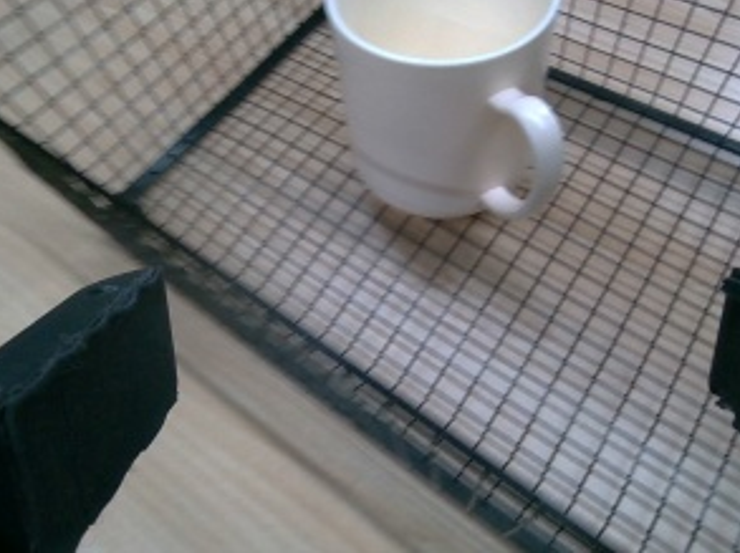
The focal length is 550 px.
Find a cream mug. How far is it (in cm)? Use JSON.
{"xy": [445, 74], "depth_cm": 17.2}
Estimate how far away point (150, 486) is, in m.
0.22
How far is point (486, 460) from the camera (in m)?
0.21
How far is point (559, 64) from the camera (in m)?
0.30
